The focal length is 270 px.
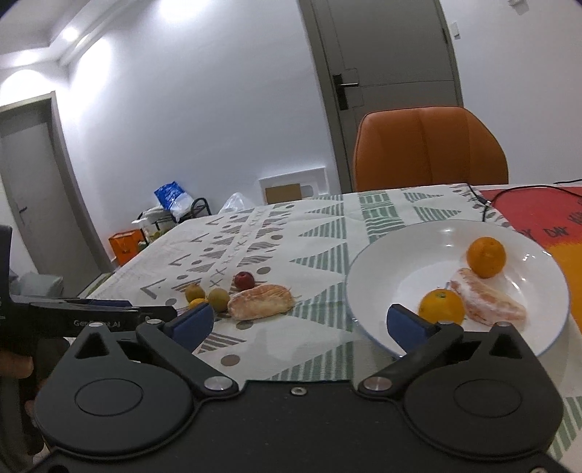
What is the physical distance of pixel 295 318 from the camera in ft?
0.84

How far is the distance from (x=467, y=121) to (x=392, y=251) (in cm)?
66.0

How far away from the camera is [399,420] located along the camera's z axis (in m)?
0.04

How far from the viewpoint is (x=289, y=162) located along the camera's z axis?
5.741 feet

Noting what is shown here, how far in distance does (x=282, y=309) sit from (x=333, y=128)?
154.6cm

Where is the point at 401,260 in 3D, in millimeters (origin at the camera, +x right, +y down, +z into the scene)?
(107, 21, 271)

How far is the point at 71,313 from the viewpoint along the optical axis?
0.13 meters

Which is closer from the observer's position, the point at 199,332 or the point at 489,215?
the point at 199,332

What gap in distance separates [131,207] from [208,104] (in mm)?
1254

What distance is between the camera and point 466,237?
0.854 ft

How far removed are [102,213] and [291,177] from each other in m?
2.09

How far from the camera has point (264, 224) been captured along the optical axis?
493 mm

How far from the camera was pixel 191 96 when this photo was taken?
5.381ft

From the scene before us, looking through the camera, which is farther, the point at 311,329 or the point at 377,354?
the point at 311,329

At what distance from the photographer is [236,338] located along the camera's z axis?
9.73 inches

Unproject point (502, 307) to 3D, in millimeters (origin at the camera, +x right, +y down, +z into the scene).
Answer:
(162, 53, 166)

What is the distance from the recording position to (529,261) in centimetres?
19.3

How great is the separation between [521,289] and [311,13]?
5.935 ft

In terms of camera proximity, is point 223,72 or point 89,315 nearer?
point 89,315

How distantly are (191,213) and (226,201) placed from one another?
0.910 feet

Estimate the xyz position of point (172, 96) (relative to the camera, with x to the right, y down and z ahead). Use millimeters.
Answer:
(-942, -1066, 1659)

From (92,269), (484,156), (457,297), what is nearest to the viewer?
(457,297)

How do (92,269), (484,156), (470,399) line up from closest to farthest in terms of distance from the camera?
1. (470,399)
2. (484,156)
3. (92,269)
